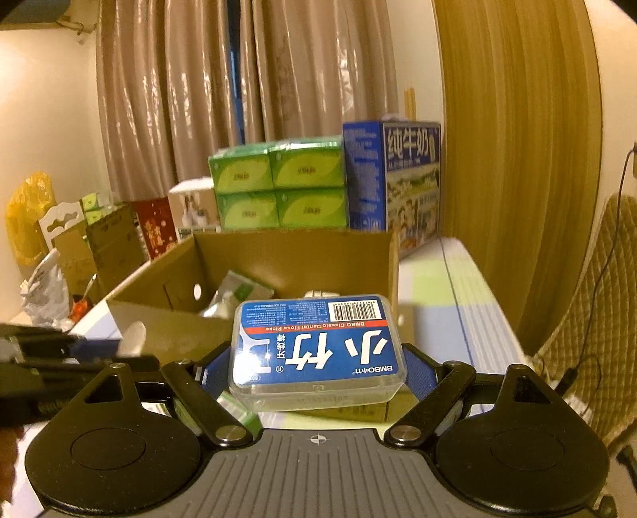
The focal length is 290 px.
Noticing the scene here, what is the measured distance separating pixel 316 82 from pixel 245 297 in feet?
4.345

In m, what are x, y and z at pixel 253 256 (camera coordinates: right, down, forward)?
(-0.107, -0.034, 0.496)

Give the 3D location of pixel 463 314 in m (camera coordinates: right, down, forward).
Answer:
(0.243, 0.063, 0.450)

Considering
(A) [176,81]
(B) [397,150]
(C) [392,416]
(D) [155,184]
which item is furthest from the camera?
(D) [155,184]

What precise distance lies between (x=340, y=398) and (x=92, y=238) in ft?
4.560

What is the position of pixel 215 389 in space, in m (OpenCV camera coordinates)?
(-0.038, 0.042, 0.102)

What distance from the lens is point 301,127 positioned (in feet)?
4.712

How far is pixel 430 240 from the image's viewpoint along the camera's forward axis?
70.6cm

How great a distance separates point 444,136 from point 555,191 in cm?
33.5

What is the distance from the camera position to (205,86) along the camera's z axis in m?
1.329

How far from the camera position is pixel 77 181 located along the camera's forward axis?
1.456m

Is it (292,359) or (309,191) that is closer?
(292,359)

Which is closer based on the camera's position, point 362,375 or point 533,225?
point 362,375

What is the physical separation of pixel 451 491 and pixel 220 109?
178.5 centimetres

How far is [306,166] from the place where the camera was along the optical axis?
0.547 m

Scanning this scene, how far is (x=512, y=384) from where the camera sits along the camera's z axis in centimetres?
6.8

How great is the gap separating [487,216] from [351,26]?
1.164m

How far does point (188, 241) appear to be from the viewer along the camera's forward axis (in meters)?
0.488

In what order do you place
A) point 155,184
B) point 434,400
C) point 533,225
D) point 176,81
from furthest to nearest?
point 155,184 > point 176,81 > point 533,225 > point 434,400

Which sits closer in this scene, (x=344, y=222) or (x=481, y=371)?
(x=481, y=371)

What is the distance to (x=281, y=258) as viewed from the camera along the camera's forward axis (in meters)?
0.484

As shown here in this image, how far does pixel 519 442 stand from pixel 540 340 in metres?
1.091

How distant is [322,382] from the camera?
0.108 meters
